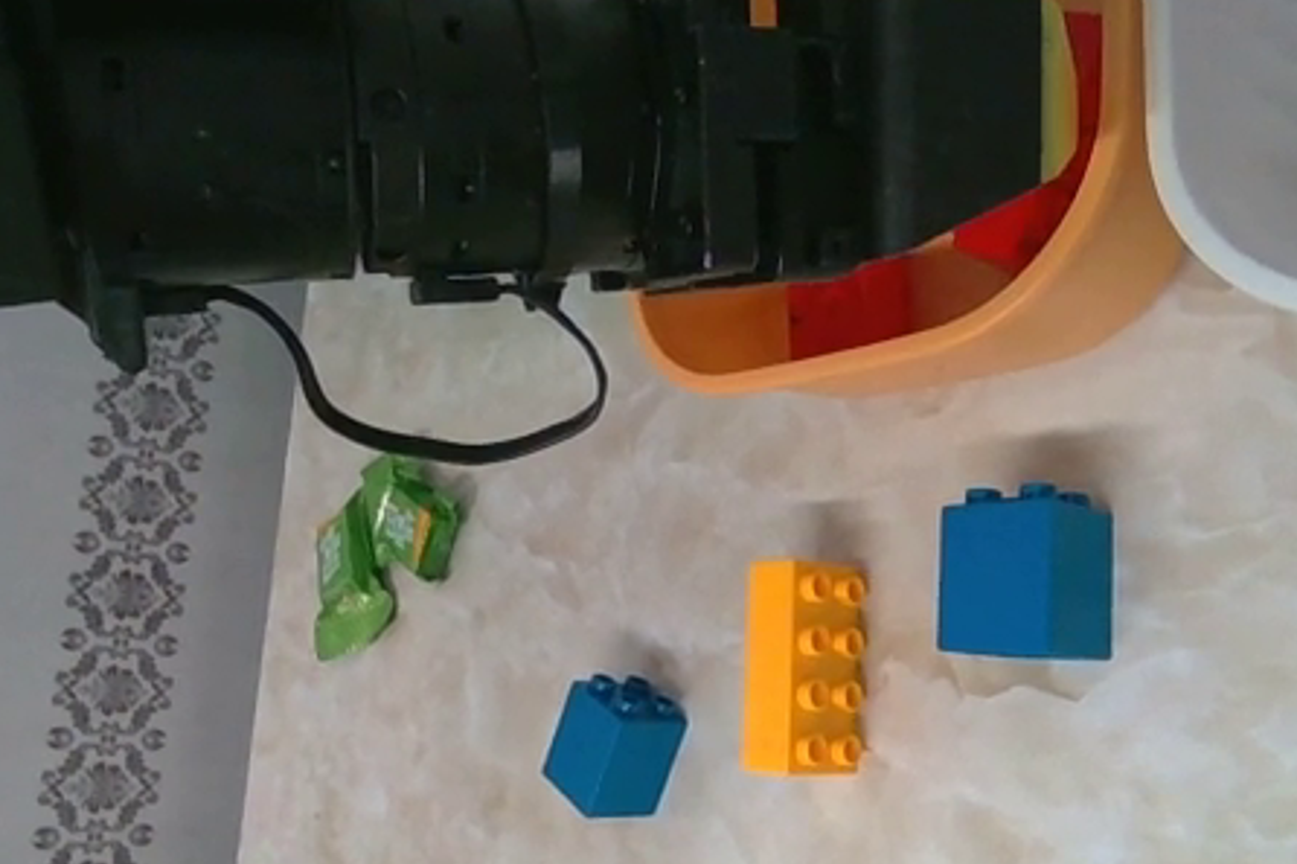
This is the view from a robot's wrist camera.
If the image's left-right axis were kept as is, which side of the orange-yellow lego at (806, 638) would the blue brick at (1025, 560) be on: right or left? right
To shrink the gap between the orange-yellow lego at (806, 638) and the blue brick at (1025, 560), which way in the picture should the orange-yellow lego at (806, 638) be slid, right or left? right
